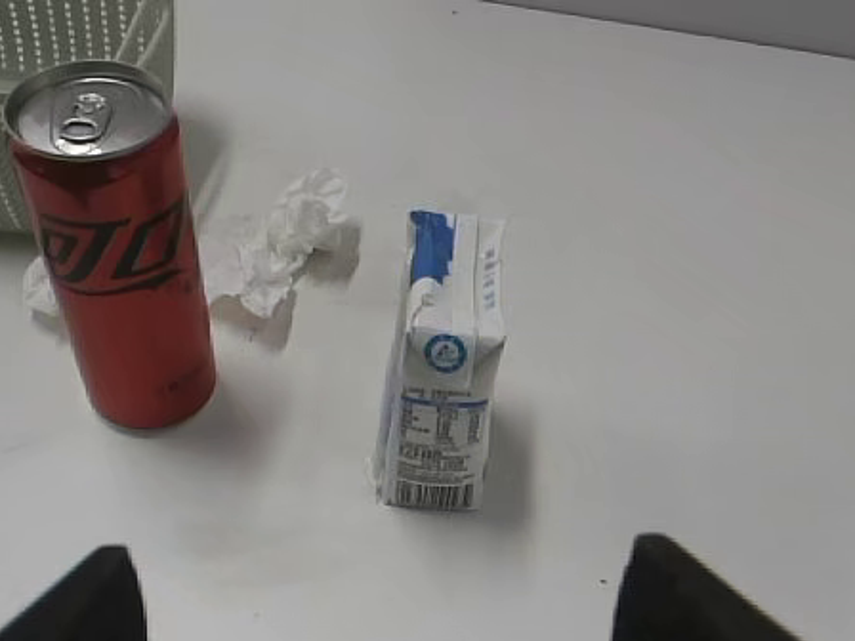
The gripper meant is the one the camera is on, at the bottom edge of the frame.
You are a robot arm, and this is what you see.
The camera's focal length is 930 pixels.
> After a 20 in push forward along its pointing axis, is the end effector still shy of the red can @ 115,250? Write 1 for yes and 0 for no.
0
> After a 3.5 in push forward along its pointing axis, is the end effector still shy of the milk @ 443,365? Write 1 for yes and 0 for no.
1
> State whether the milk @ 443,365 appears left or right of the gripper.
right
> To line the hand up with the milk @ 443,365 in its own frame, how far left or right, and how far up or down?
0.9 in to the right, 1.5 in down
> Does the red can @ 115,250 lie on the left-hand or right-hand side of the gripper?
left
